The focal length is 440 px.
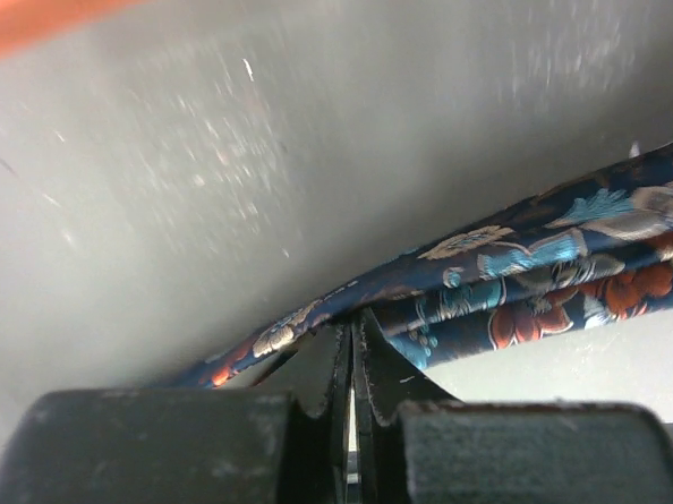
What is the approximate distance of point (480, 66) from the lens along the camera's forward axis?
129 mm

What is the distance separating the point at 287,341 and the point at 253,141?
0.230 ft

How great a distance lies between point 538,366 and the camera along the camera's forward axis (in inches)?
6.89

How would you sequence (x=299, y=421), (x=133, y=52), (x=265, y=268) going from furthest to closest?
(x=265, y=268), (x=133, y=52), (x=299, y=421)

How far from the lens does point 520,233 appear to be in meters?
0.13

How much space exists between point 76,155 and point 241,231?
0.07 m

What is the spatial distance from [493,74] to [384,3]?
37 millimetres

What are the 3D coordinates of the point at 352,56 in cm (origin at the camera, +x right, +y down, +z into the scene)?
(0.5, -5.9, 13.3)

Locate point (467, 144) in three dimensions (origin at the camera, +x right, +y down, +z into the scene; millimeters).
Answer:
(41, -34, 139)

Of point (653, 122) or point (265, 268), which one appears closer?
point (653, 122)

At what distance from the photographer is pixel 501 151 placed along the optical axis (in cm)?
13.9

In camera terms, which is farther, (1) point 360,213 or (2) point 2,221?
(2) point 2,221

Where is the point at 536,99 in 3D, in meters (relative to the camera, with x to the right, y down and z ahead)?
(0.060, -0.046, 0.130)

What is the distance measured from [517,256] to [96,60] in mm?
144

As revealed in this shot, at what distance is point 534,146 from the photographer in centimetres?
13.6

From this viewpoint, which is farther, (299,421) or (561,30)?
(561,30)

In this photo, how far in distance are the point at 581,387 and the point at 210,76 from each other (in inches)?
7.21

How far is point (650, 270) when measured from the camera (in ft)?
0.41

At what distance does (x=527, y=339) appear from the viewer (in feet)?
0.45

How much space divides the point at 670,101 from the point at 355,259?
0.355 ft

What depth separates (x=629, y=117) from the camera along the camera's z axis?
0.13 m

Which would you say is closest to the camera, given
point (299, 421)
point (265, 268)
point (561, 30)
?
point (299, 421)

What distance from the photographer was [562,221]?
125mm
